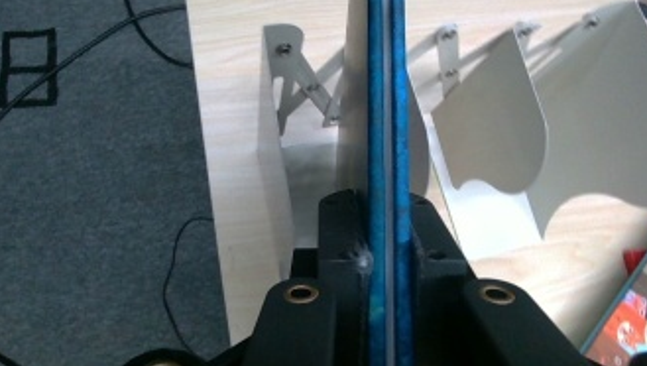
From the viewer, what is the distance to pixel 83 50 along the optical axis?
3.479 ft

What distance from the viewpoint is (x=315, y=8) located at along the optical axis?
0.441 meters

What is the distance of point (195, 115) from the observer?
1.056m

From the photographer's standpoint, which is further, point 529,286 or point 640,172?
point 529,286

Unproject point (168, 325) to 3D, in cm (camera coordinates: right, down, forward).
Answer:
(-33.4, 30.7, 91.5)

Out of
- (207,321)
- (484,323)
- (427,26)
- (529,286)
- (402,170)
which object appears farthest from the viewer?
(207,321)

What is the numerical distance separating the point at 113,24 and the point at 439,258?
1.223 m

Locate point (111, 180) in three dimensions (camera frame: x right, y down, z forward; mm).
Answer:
(-484, -6, 983)

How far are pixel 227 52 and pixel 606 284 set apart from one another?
0.427m

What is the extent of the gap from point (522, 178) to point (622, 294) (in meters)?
0.189

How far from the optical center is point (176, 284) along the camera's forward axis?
3.084 feet

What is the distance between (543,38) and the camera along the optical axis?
47.8 cm

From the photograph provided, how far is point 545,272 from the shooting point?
1.295 ft

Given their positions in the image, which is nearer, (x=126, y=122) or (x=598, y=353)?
(x=598, y=353)

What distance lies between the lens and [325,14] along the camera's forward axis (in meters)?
0.441

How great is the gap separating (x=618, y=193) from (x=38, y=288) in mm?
1030

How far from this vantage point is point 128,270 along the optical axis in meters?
0.934

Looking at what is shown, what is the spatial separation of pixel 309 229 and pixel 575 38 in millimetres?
250

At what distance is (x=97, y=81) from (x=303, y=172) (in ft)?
2.876

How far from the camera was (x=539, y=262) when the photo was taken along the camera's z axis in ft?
1.301

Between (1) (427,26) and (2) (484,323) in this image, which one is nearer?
(2) (484,323)

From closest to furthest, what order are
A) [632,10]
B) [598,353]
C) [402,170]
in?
[402,170] < [632,10] < [598,353]

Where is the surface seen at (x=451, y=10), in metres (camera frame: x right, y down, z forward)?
(0.141, -0.189, 0.471)
